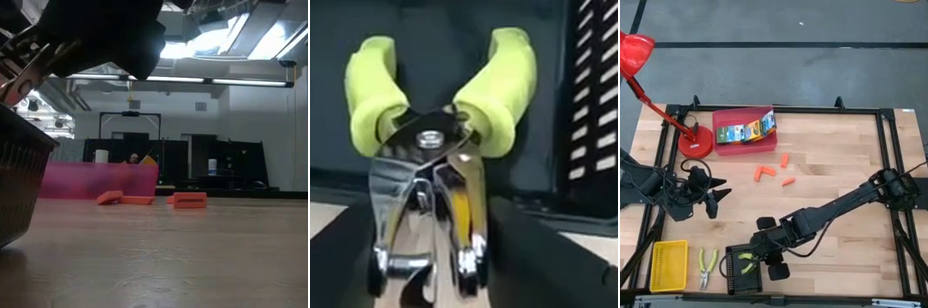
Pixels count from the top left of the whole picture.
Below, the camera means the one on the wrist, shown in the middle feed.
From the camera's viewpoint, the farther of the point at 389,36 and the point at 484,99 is the point at 389,36.
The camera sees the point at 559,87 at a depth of 20.2 cm.
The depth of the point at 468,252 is 9.3 cm.
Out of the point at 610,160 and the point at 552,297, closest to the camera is the point at 552,297.
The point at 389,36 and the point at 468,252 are 13.6 cm apart.
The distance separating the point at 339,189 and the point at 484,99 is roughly 5.2 cm.
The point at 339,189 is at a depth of 14.9 cm.
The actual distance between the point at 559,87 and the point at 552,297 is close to 13.6 cm.
